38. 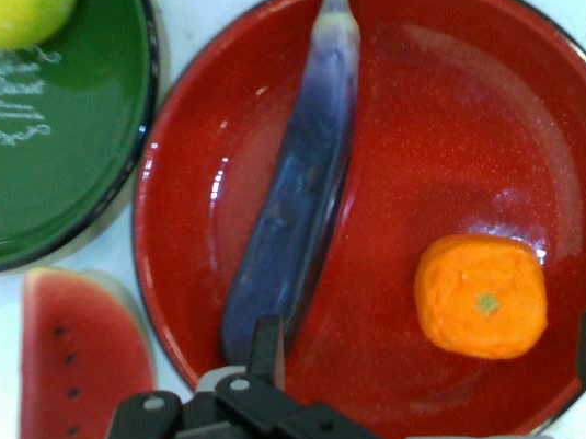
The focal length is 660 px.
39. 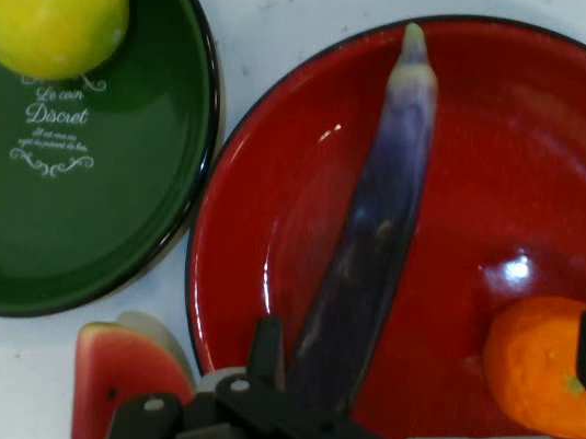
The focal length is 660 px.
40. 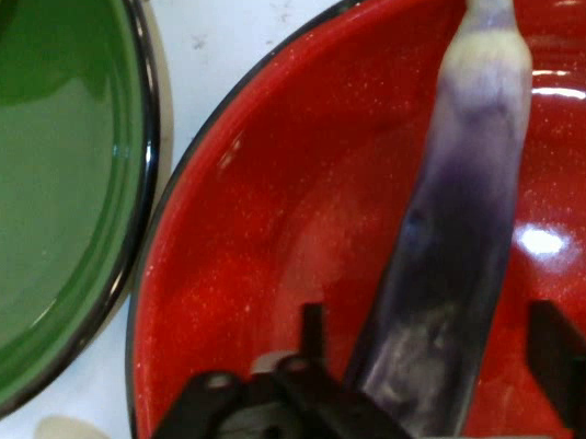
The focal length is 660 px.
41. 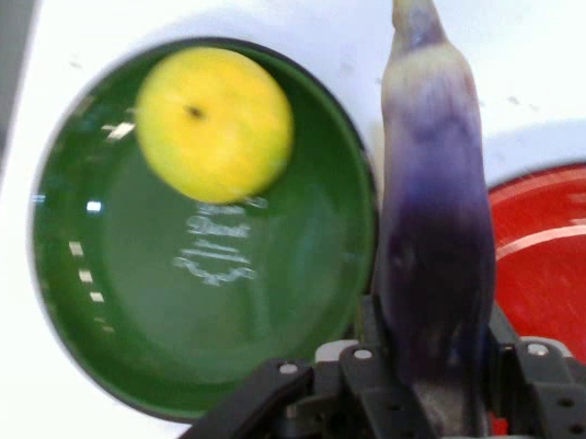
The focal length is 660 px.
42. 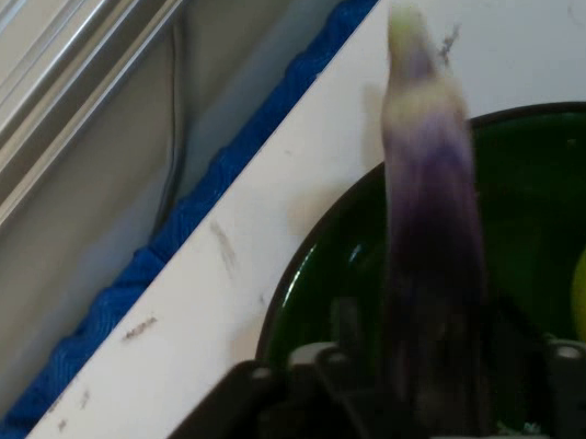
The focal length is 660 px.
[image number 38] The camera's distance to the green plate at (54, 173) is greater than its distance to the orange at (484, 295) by eleven centimetres.
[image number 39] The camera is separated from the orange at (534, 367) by twenty-seven centimetres.
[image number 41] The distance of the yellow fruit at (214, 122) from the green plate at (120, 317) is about sixteen centimetres.
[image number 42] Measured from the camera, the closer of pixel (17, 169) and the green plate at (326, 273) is the green plate at (326, 273).
